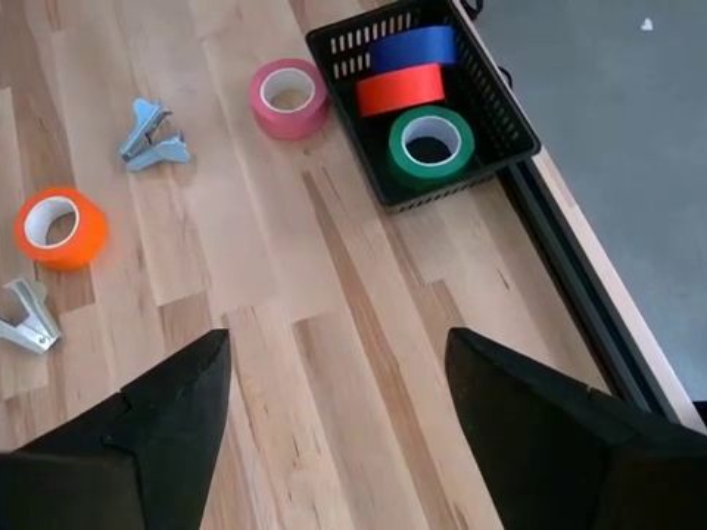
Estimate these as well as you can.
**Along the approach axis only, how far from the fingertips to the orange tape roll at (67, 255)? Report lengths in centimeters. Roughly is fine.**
Something like 23 centimeters.

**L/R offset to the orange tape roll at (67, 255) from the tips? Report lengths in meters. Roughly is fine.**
0.18 meters left, more or less.

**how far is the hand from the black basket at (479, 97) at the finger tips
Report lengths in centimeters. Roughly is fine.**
Distance is 30 centimeters.

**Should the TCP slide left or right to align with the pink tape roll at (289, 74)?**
The pink tape roll at (289, 74)? left.

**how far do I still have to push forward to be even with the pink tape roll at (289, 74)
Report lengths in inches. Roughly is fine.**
About 13 inches, forward only.

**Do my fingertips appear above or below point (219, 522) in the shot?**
In the shot, the fingertips are above point (219, 522).

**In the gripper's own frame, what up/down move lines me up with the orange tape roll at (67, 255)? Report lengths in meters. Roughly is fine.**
Move the gripper 0.06 meters down.

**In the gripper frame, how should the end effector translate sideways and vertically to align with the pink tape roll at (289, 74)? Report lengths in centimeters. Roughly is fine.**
You'd move 2 centimeters left and 7 centimeters up.

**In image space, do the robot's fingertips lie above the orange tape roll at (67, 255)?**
No.

